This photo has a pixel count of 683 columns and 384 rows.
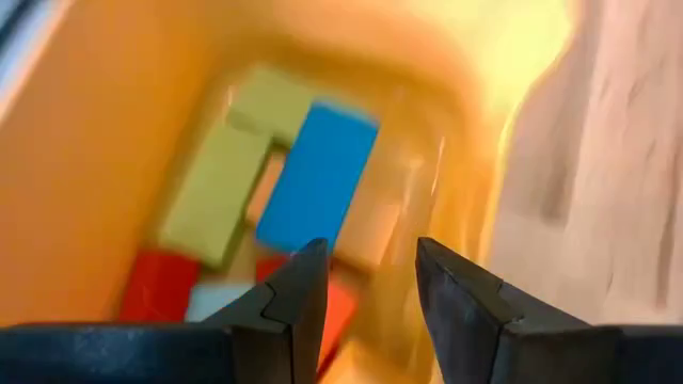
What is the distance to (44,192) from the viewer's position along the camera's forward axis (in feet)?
0.342

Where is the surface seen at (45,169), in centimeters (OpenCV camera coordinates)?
(-9.0, -0.8, 10.3)

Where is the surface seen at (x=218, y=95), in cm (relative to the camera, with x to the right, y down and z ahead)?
(-5.8, -4.6, 16.1)

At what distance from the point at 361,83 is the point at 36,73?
4.63 inches

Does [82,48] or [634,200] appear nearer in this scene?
[82,48]

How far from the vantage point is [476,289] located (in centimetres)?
7.1

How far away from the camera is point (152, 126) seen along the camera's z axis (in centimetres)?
13.9

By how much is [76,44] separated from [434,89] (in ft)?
0.443

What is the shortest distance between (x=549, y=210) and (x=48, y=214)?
184 millimetres

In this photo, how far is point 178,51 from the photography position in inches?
5.60

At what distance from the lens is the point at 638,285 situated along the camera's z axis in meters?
0.140

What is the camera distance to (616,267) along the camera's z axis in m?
0.141

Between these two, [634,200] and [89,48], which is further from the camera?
[634,200]

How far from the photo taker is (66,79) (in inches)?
4.01

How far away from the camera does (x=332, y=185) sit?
13.3 cm

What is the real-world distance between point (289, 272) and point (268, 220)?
52 millimetres

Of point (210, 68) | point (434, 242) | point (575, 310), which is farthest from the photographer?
point (210, 68)

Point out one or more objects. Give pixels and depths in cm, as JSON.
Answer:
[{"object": "blue block", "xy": [318, 176], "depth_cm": 13.4}]
